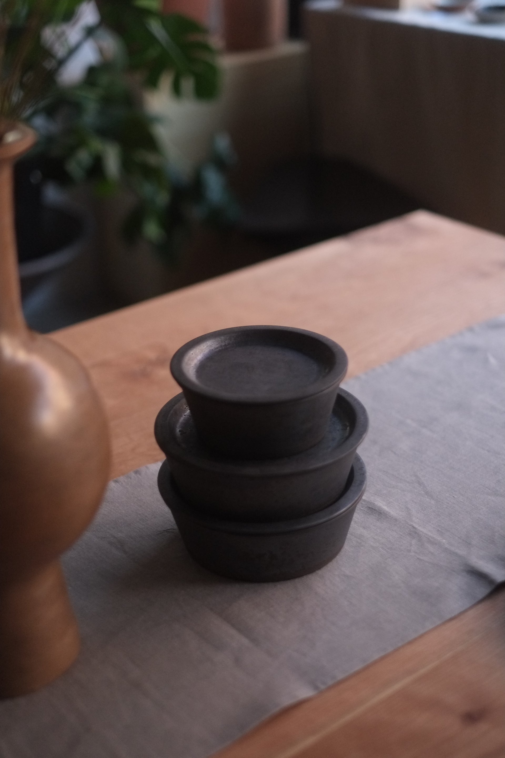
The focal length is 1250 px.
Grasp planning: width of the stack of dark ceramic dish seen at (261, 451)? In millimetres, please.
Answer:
Something like 116 mm.
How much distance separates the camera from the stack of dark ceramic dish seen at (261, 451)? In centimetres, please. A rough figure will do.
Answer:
The camera is 74 cm from the stack of dark ceramic dish seen at (261, 451).
